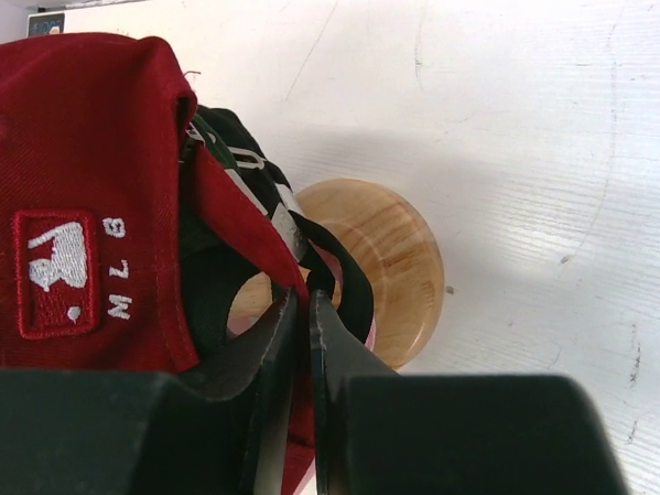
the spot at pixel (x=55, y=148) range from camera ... 127 mm
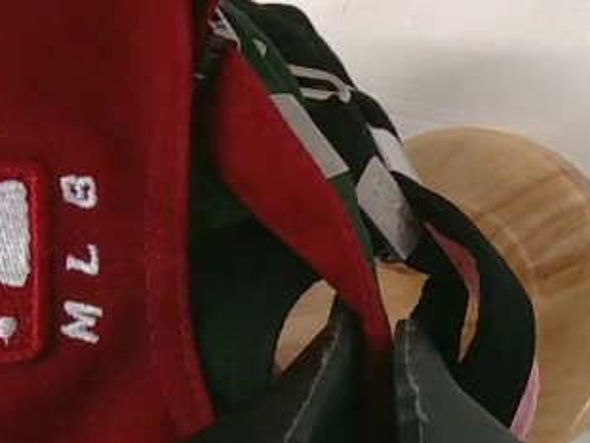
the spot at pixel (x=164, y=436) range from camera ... 142 mm
